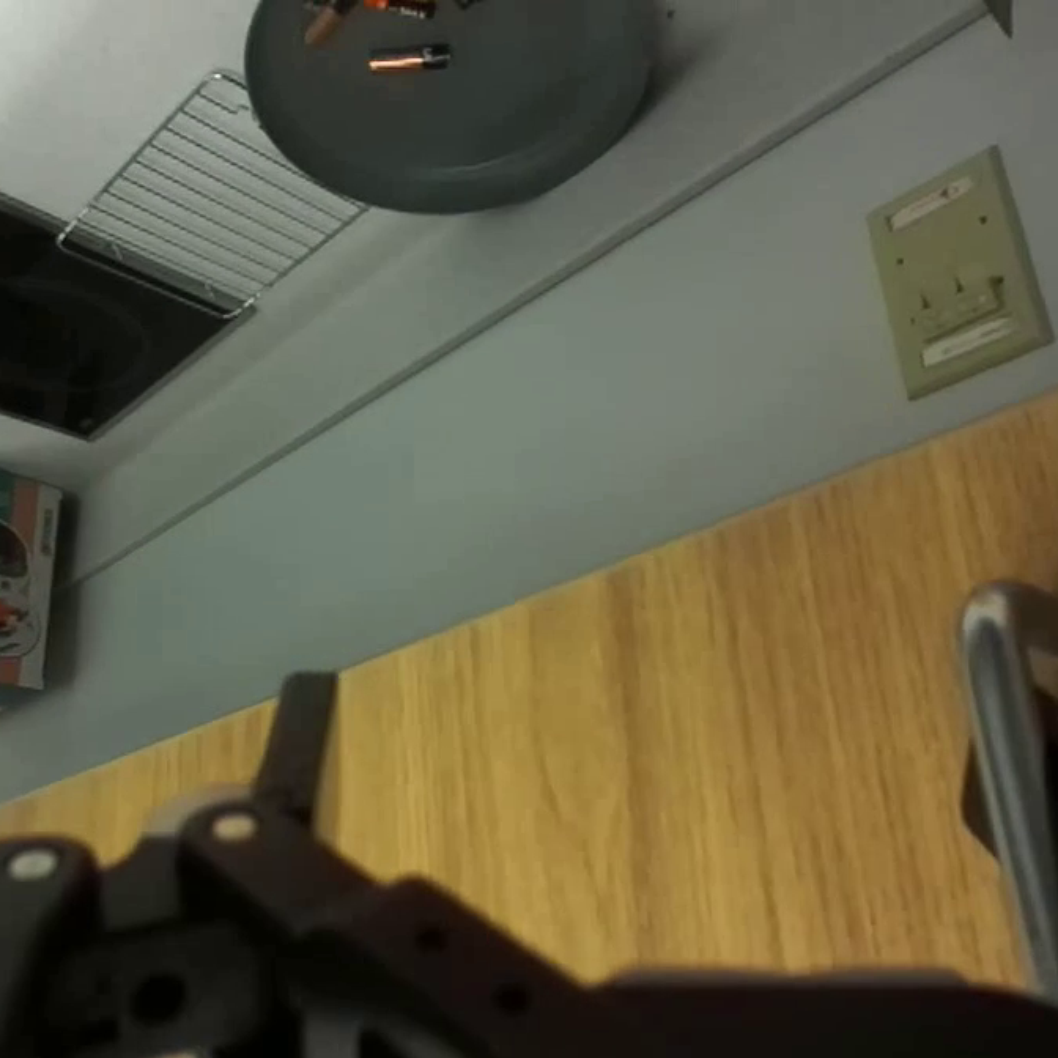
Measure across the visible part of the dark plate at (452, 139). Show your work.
True span ~ 25.1 cm
Edge pixels: (254, 106), (638, 106)
Span in pixels = 638 - 254 = 384 px
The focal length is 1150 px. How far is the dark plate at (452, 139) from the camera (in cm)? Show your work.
Depth = focal length * true span / span in pixels = 1150 * 25.1 / 384 = 75.2 cm
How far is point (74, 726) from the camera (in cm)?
120.3
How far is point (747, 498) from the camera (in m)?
0.656
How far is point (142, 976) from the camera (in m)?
0.113
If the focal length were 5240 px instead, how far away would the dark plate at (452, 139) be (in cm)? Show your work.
Depth = focal length * true span / span in pixels = 5240 * 25.1 / 384 = 342.5 cm
